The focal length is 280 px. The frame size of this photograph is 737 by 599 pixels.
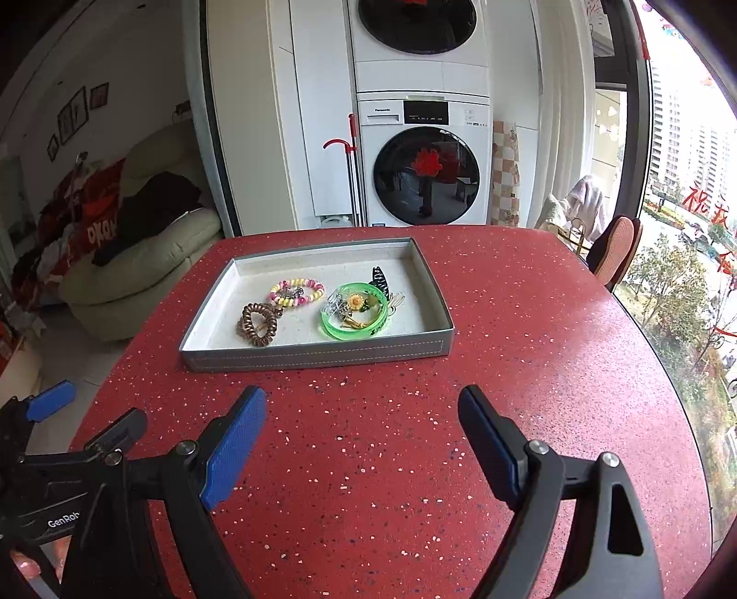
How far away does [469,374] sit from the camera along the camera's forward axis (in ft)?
0.856

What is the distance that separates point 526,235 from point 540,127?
1.162 metres

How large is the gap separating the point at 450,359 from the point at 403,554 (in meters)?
0.191

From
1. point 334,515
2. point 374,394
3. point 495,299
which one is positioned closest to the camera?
point 334,515

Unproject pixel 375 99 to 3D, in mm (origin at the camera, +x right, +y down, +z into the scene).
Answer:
(62, -922, 960)

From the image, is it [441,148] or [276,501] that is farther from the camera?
[441,148]

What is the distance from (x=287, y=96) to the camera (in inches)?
34.37

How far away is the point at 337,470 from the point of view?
199 mm

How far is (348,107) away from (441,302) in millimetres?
1171

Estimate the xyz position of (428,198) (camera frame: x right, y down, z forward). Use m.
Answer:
(0.319, -0.549, 1.239)

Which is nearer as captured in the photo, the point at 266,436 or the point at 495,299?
the point at 266,436

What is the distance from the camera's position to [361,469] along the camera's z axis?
198 mm

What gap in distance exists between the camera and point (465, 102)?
91.5 cm

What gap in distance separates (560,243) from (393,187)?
3.016 feet

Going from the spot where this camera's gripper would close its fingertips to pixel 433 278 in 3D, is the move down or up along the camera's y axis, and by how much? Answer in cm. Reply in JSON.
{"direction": "up", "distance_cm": 7.9}

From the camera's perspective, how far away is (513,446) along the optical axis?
0.230 ft

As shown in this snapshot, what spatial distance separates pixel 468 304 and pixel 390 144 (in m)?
1.053

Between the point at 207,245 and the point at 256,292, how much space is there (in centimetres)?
85.3

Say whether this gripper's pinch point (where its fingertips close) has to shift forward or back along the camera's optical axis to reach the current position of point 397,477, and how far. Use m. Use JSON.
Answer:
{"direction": "forward", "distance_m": 0.062}

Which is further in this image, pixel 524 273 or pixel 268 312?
pixel 524 273

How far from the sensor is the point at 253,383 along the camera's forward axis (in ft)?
0.898

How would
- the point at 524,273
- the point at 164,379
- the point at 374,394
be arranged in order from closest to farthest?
the point at 374,394 → the point at 164,379 → the point at 524,273

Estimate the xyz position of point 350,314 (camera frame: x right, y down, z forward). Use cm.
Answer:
(-1.2, -0.1, 33.0)

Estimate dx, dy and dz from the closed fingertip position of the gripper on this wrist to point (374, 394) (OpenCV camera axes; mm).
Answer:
(11, 37, 126)

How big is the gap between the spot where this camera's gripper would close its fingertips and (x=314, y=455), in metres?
0.119

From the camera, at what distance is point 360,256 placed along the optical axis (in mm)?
436

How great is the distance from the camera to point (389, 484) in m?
0.186
